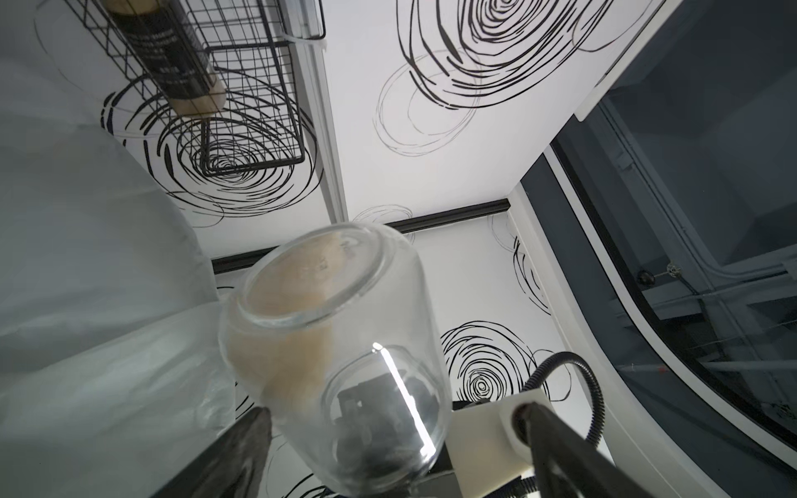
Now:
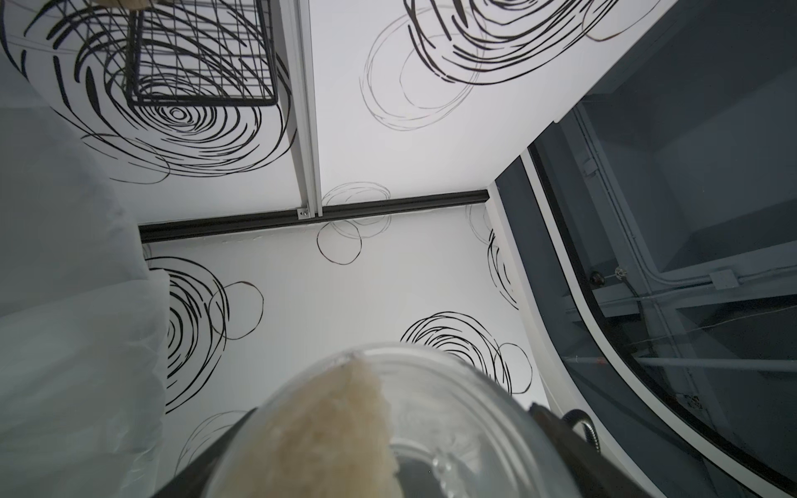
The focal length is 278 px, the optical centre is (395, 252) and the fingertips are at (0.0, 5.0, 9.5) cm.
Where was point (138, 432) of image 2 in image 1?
[218, 415]
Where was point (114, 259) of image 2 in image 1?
[196, 286]
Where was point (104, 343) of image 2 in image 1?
[194, 348]
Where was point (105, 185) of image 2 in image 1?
[191, 234]
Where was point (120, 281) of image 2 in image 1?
[200, 303]
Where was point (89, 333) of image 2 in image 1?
[184, 342]
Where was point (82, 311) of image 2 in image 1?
[179, 325]
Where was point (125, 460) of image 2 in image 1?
[210, 434]
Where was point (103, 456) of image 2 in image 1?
[195, 431]
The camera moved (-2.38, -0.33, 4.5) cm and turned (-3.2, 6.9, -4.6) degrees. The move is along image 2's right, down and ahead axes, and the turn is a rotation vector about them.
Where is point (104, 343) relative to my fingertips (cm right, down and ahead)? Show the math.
Match in image 1: (194, 348)
Lens distortion: small
With the camera's turn undone = (194, 348) rotated by (3.2, -6.9, 4.6) degrees = (135, 321)
Shift in x = 135 - 104 = 31 px
Pixels from centre = 135 - 395 = -260 px
Depth = (focal length × move right - pixels from centre × move ahead) / shift = (278 × (-2.38) - (-260) × 4.5) / 31 = (-661.64 - (-1170)) / 31 = 508.36 / 31 = 16.4 cm
Right of the camera ≈ -17.3 cm
Down from the camera ≈ 5.0 cm
Offset = (right, down, depth) - fingertips = (-17.3, 5.0, 16.4) - (0.0, 5.0, 9.5) = (-17.3, 0.0, 6.9) cm
If I closed now, would that point be between the fingertips? no
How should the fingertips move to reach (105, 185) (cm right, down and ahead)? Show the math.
Match in image 1: (191, 234)
Lens distortion: small
With the camera's turn undone = (191, 234) rotated by (3.2, -6.9, 4.6) degrees = (136, 196)
Shift in x = 136 - 105 = 31 px
Pixels from centre = 136 - 395 = -259 px
Depth = (focal length × move right - pixels from centre × move ahead) / shift = (278 × (-2.38) - (-259) × 4.5) / 31 = (-661.64 - (-1165.5)) / 31 = 503.86 / 31 = 16.3 cm
Right of the camera ≈ -17.1 cm
Down from the camera ≈ -3.7 cm
Offset = (right, down, depth) - fingertips = (-17.1, -3.7, 16.3) - (0.0, 5.0, 9.5) = (-17.1, -8.7, 6.8) cm
If I closed now, would that point be between the fingertips? no
